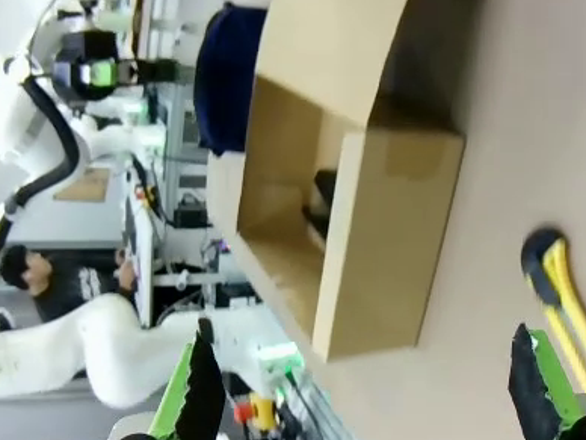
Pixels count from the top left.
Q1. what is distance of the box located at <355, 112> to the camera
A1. 36.2 centimetres

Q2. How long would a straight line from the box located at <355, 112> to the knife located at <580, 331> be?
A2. 20.1 centimetres

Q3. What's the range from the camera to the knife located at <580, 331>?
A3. 28.0 centimetres

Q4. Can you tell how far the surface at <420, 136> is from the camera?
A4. 36.7 centimetres

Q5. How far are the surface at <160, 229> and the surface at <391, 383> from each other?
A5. 208.9 centimetres

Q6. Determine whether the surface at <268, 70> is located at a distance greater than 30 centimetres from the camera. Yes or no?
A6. yes

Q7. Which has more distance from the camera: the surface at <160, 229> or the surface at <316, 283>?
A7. the surface at <160, 229>

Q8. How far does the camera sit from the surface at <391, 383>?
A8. 48.5 centimetres

